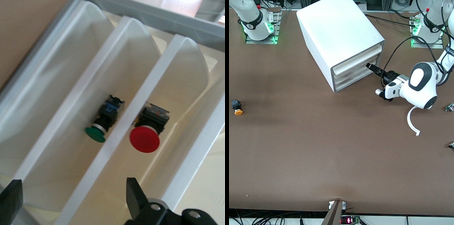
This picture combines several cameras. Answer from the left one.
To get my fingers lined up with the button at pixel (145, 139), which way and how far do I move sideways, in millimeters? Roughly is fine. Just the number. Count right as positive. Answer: 89
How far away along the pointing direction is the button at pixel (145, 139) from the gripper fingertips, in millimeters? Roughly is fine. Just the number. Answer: 83
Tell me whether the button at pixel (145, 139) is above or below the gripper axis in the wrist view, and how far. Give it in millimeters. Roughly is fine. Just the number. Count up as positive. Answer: 21
